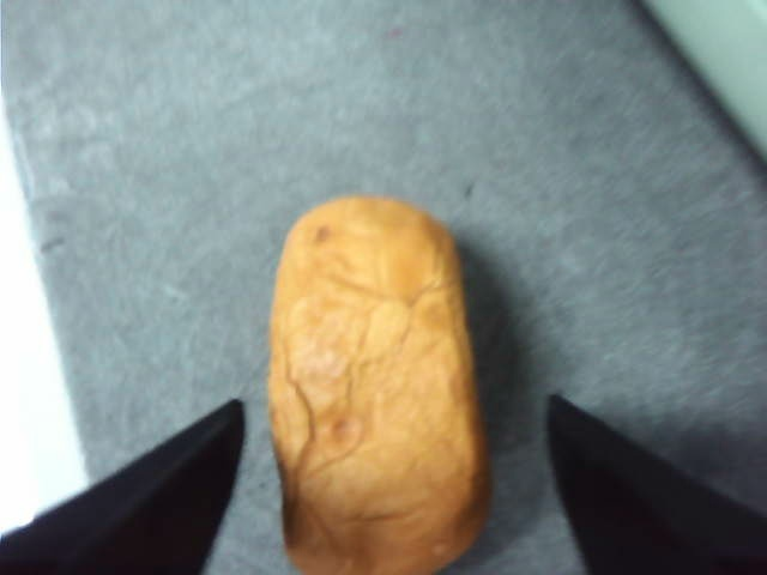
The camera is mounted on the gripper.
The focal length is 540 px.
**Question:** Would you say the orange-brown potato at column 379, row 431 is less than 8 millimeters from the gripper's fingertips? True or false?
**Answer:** false

